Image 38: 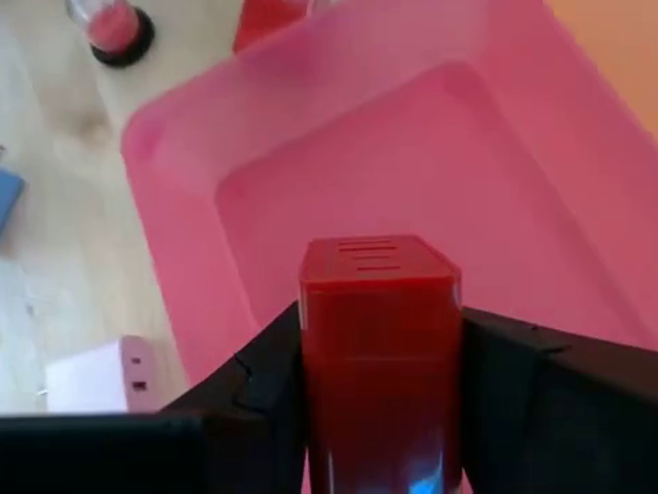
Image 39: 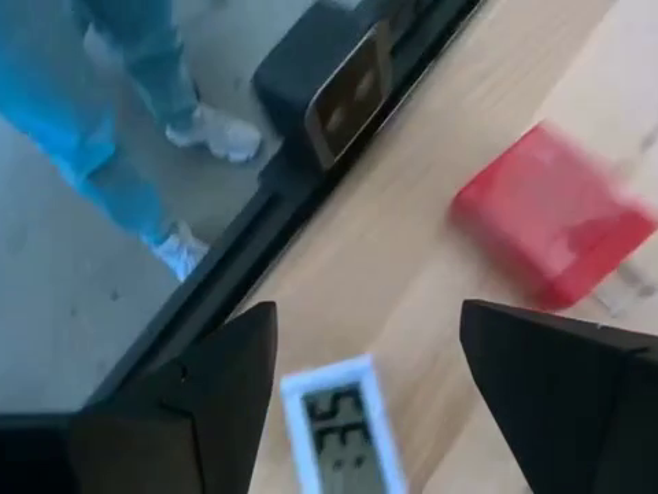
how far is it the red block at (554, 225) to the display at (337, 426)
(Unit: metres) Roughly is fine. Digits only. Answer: 0.11
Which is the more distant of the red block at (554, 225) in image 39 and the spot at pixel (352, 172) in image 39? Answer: spot at pixel (352, 172) in image 39
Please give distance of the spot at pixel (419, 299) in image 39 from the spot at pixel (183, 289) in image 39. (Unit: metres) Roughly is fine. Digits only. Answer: 0.10
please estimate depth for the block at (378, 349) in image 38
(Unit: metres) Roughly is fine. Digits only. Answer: 0.07
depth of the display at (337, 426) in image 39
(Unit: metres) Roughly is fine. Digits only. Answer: 0.16
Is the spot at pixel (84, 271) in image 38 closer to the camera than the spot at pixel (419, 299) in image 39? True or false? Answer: False
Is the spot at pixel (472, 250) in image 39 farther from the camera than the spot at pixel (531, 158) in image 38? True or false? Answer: False
